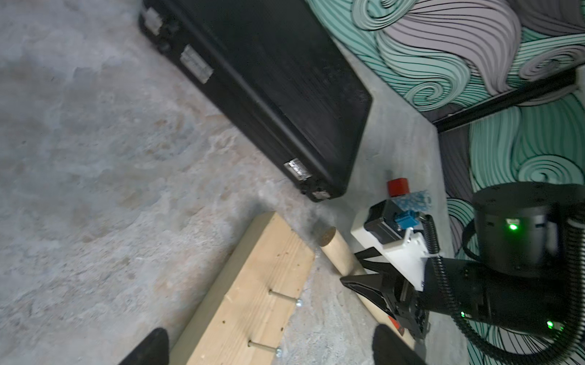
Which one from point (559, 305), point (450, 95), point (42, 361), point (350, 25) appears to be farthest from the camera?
point (450, 95)

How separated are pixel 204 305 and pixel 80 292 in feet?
0.330

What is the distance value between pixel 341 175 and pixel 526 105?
701 millimetres

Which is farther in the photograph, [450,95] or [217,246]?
[450,95]

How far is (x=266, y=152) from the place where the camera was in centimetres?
32.2

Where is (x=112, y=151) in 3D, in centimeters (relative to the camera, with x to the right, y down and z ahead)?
(-16.7, -2.6, 21.4)

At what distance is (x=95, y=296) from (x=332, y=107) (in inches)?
13.21

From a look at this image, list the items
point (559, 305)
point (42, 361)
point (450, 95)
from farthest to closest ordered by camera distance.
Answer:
point (450, 95), point (559, 305), point (42, 361)

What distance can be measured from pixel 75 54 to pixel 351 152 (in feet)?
1.084

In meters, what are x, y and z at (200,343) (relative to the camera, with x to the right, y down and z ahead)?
(-0.077, 0.124, 0.189)

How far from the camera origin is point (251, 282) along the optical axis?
0.766 ft

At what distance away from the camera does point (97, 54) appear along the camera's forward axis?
227mm

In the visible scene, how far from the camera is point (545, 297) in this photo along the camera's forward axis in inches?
8.59

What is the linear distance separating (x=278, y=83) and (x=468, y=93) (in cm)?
68.8

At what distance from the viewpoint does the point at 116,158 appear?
21.5cm

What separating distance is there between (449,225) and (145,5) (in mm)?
792

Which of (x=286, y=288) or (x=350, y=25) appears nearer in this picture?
(x=286, y=288)

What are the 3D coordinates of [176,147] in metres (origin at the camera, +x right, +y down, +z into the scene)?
(-0.126, -0.034, 0.255)

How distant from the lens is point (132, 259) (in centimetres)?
20.4

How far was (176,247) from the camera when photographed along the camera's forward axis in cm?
23.1

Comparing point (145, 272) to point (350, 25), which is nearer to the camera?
point (145, 272)

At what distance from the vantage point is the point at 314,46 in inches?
14.45

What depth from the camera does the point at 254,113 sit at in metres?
0.282
